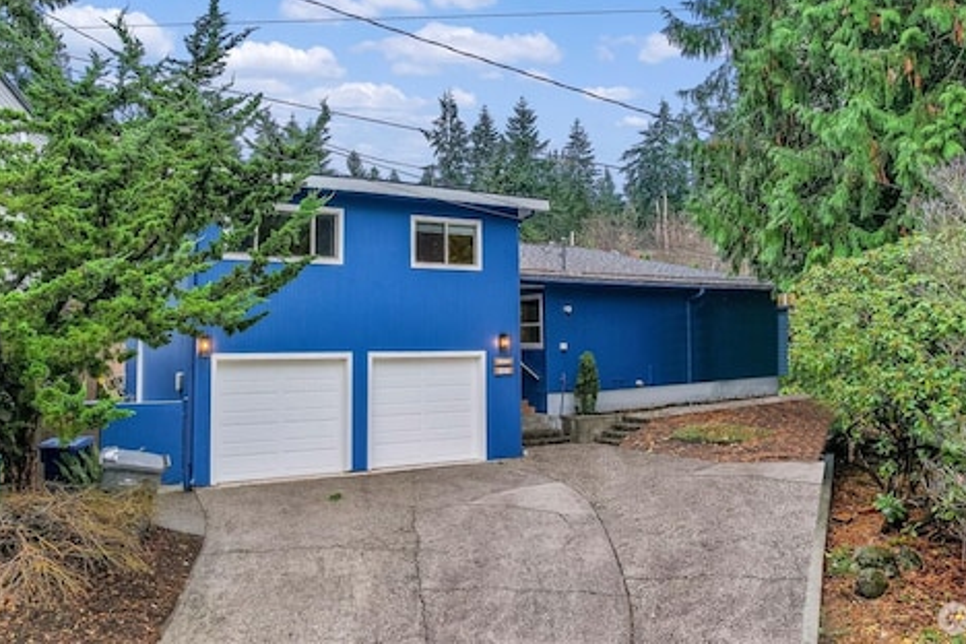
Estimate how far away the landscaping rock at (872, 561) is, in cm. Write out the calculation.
Edge pixels: (853, 557), (897, 564)
Actual span: about 36.4 cm
Span in pixels = sqrt((897 - 853)^2 + (564 - 557)^2) = 45 px
Focal length: about 750 px
Distance from the camera = focal length * actual span / span in pixels = 750 * 36.4 / 45 = 606.7 cm
